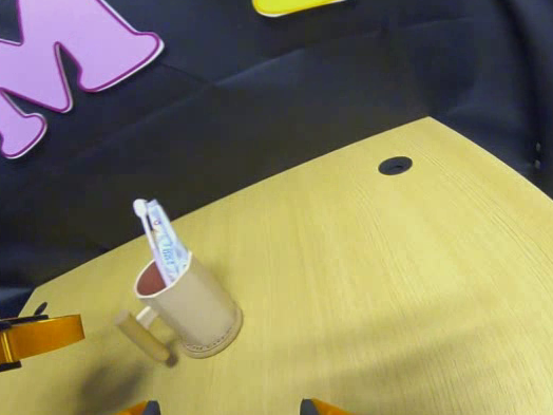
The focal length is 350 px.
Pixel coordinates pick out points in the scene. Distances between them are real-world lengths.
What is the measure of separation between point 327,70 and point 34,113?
49.0 cm

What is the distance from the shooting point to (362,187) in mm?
481

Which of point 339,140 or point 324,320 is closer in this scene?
point 324,320

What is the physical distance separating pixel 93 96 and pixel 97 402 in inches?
20.51

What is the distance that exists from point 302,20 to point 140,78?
0.876 feet

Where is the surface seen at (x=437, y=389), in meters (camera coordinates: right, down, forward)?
(0.130, 0.146, 0.203)

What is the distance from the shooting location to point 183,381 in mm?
311

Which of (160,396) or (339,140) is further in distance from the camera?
(339,140)

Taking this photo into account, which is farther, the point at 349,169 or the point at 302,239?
the point at 349,169

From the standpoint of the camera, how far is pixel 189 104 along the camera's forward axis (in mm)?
515

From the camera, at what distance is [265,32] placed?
0.456 metres

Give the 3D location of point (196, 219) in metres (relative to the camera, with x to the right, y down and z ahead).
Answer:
(-0.152, 0.024, 0.640)

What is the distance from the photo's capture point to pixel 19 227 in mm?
599

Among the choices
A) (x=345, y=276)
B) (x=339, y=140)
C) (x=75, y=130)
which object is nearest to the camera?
(x=345, y=276)

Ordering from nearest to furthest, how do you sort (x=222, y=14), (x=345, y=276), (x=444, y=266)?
(x=444, y=266), (x=345, y=276), (x=222, y=14)

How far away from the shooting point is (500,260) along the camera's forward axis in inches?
10.70

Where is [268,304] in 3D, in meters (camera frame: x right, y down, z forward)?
(-0.007, 0.122, 0.365)

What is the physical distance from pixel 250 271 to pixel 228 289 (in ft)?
0.129

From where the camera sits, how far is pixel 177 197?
639 millimetres

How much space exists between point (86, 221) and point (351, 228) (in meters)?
0.535

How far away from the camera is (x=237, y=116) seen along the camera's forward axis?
21.55 inches

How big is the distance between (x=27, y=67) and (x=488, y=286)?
68.5cm

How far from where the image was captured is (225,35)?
45.1cm
